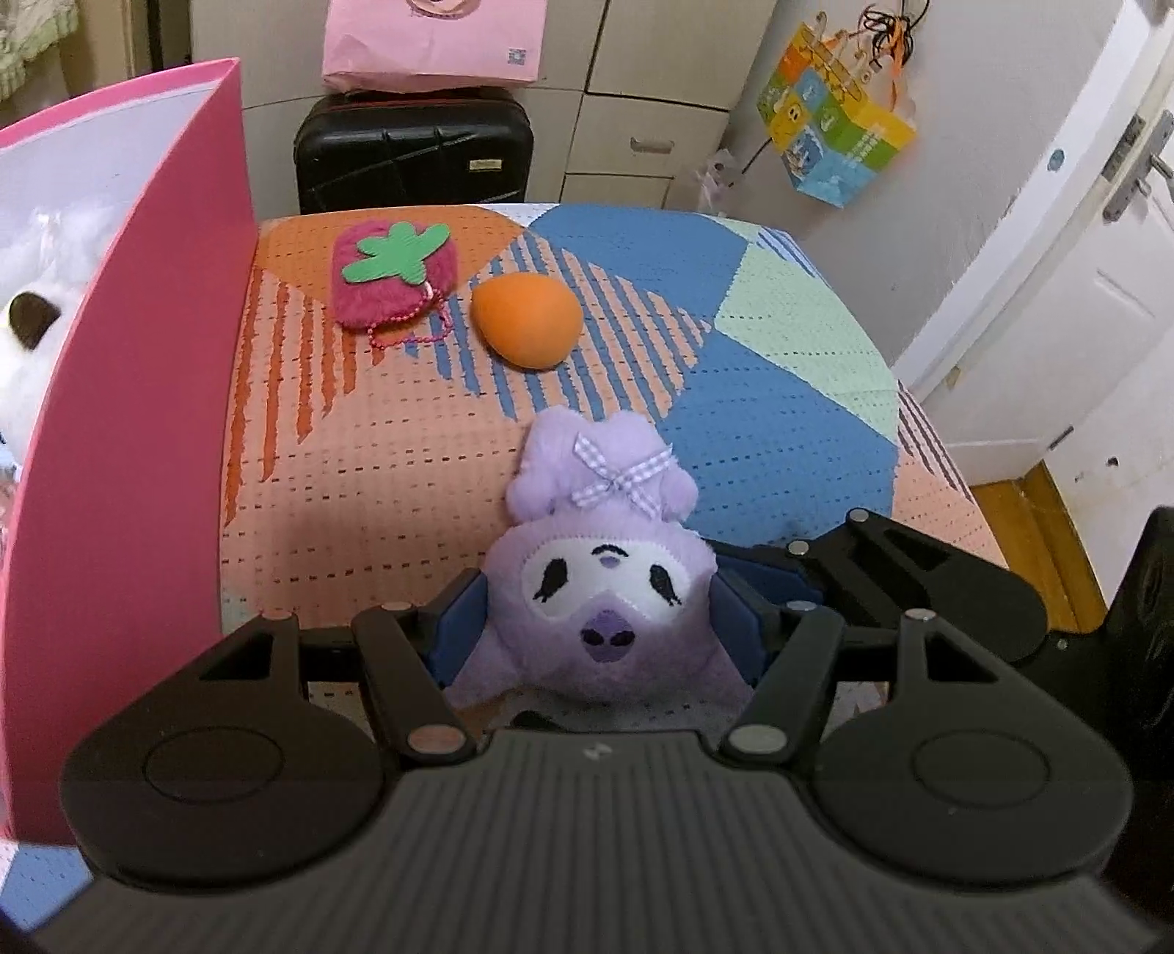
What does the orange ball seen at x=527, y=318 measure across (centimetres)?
4.9 cm wide.
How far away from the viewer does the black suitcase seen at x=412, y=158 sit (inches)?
25.8 in or so.
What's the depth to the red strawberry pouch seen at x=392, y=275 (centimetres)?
That's 20.9 cm.
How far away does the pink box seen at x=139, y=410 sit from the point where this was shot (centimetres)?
Its depth is about 10.4 cm.
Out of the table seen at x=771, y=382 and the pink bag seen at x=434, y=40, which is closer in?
The table is closer.
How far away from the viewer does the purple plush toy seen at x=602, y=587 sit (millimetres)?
Looks like 139 mm.
